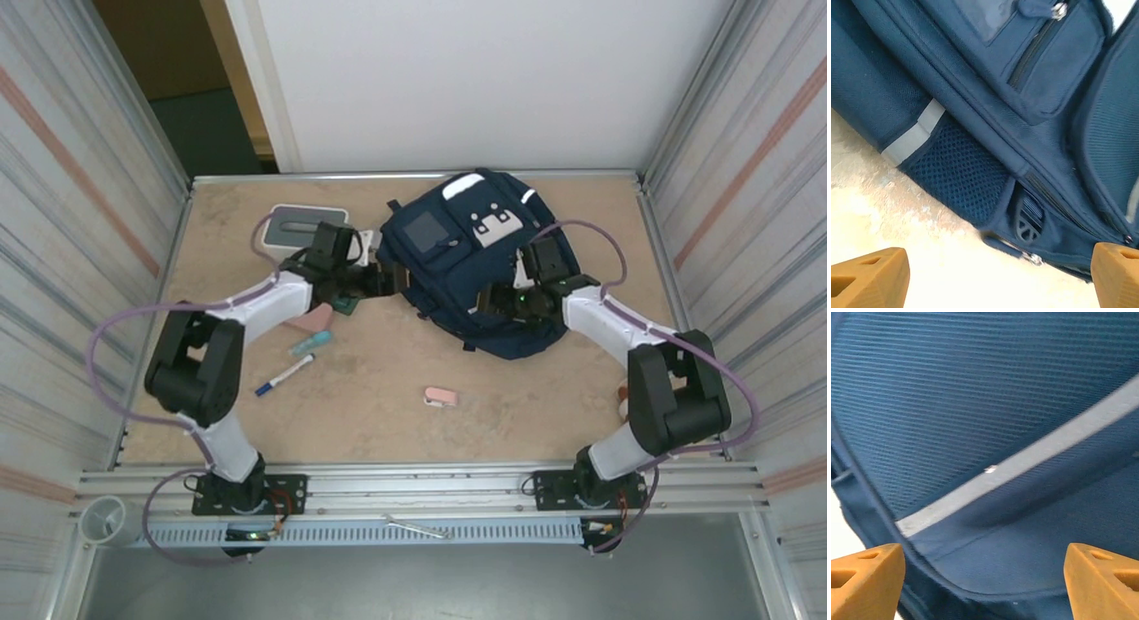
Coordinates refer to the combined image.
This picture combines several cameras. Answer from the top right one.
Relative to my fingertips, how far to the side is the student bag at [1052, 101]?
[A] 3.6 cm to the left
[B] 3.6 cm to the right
B
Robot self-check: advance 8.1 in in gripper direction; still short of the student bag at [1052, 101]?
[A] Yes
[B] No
B
